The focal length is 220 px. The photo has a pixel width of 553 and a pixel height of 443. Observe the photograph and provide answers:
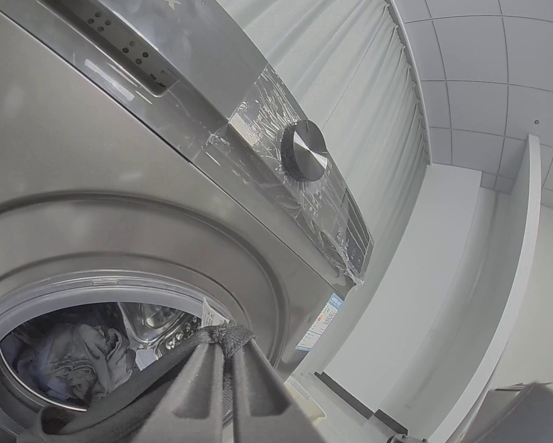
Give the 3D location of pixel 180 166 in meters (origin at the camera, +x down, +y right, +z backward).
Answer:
(-0.039, -0.066, -0.144)

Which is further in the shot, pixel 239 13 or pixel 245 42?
pixel 239 13

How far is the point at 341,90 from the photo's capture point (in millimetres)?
1121

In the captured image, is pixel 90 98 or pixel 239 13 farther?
pixel 239 13

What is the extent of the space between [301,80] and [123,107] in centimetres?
99.9

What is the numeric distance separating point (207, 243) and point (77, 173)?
0.117 meters

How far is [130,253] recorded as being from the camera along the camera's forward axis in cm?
14.5

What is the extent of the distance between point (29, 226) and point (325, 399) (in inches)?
95.20

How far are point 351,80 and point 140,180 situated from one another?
4.605 ft

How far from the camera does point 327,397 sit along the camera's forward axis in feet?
5.975

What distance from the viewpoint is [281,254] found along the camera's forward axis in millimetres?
242

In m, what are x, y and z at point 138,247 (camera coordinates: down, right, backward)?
(0.021, -0.104, -0.148)

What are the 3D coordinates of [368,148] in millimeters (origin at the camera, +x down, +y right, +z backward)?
(-470, 624, -1440)

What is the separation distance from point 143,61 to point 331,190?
234 mm

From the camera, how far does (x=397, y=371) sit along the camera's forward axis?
1.881 metres

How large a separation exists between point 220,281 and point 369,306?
8.358ft

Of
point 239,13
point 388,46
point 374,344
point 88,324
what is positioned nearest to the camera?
point 88,324

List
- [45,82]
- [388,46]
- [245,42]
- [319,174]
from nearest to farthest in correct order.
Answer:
[45,82] → [245,42] → [319,174] → [388,46]

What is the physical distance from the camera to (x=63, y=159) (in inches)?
3.60

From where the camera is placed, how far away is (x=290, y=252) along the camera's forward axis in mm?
251

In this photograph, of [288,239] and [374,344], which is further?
[374,344]

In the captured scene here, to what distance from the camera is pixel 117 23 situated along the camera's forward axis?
8.2 cm

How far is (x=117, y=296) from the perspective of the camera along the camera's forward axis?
13.8cm
